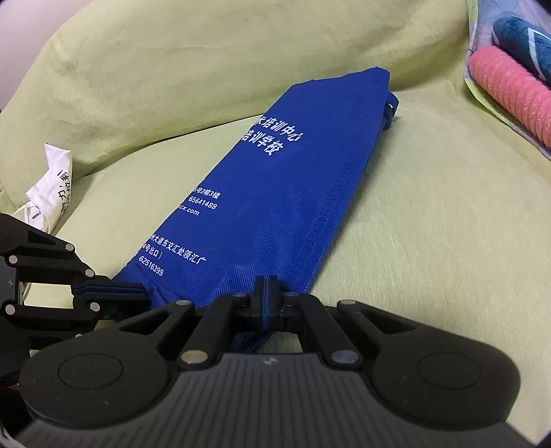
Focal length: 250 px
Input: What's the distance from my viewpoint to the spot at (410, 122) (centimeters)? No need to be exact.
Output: The camera is 31 cm from the spot at (410, 122).
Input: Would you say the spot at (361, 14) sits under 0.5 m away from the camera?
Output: Yes
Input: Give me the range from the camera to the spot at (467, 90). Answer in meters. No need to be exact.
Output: Around 0.35 m.
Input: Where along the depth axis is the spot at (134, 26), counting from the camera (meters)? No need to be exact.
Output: I'd say 0.38 m.
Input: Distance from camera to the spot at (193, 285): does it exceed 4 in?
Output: Yes
